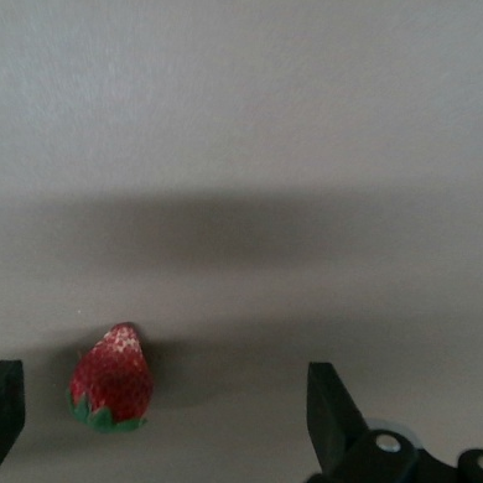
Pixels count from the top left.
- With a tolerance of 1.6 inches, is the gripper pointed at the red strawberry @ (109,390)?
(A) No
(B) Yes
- B
